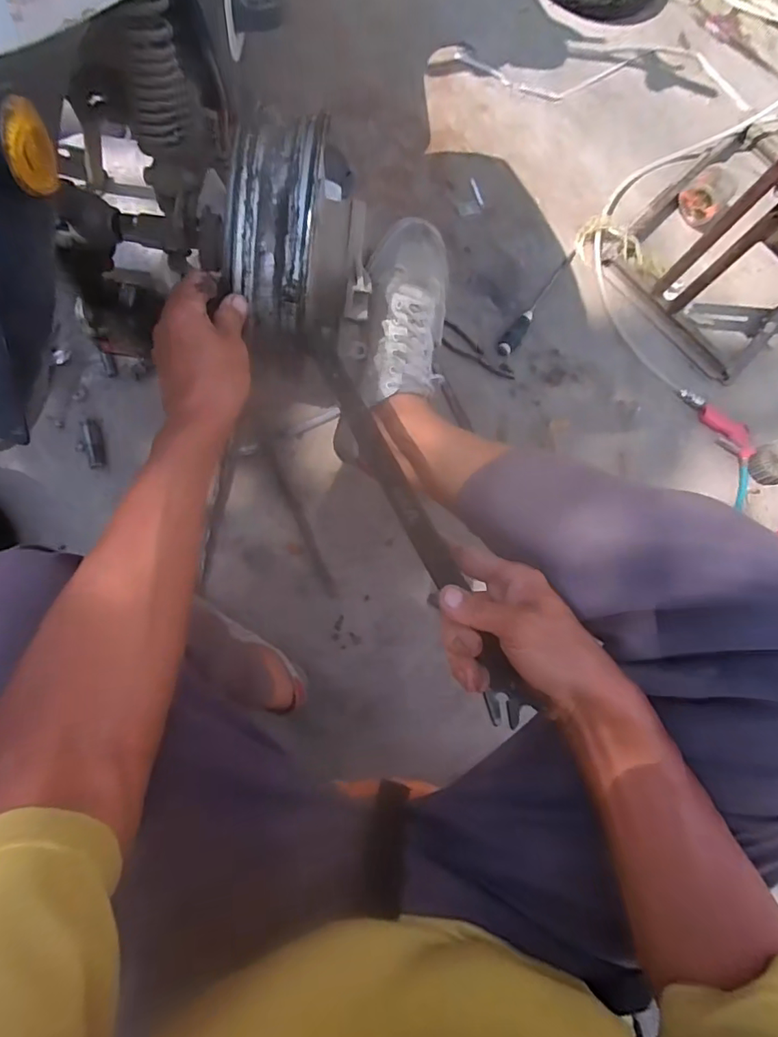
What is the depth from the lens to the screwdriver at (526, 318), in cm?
99.6
